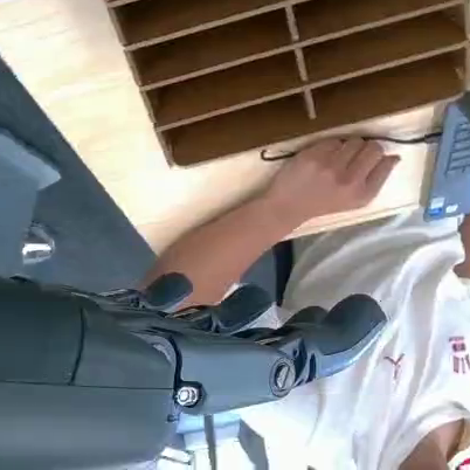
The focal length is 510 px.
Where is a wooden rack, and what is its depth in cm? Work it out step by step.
Position in the image: (334, 48)
Edge pixels: (120, 38), (468, 33)
Size in the image = √((468 − 120)² + (38 − 33)²) = 348 px
Physical size ≈ 21.1 cm
Distance = focal length × physical size / size in the image = 510 × 21.1 / 348 = 30.9 cm
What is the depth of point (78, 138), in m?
0.50
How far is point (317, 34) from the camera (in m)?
0.30
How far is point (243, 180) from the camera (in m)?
0.59
